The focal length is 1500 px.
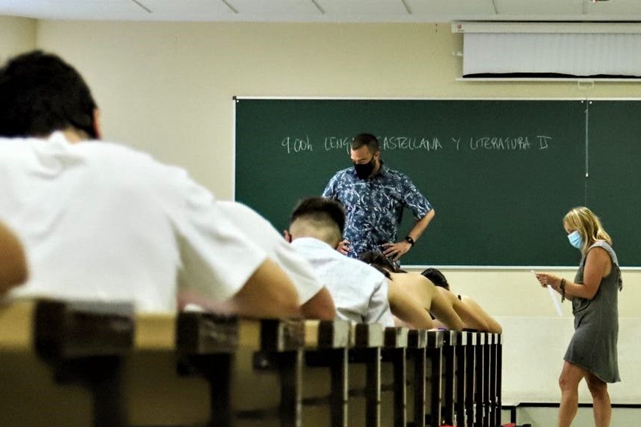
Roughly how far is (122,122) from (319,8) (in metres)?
1.75

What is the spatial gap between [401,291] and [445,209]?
569 cm

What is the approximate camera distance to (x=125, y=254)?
2.15 meters

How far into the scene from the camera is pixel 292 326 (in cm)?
230

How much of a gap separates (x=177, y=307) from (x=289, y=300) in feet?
0.58

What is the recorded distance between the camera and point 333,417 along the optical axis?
2.76 metres

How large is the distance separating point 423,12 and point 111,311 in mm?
9129

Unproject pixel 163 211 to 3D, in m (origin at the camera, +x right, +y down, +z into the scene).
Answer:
(-0.23, 0.00, 2.22)

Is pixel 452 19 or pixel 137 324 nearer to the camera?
pixel 137 324

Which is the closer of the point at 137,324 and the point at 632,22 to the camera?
the point at 137,324

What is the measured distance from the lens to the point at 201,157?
429 inches

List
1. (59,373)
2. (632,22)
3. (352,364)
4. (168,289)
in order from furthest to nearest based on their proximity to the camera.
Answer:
(632,22), (352,364), (168,289), (59,373)

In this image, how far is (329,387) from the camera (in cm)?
291

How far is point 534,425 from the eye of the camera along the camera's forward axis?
34.6ft

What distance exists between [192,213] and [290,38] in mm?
8637

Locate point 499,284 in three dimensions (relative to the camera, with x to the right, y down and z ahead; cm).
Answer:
(127, 51, 1061)

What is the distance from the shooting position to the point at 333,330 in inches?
100

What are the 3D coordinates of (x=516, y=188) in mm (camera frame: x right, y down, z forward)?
(1382, -180, 10529)

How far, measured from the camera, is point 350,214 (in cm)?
845

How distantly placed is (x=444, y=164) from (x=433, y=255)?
2.14 ft

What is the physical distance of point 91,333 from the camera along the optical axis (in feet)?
4.27

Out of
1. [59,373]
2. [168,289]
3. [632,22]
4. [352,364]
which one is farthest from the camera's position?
[632,22]

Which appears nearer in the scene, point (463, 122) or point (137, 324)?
point (137, 324)
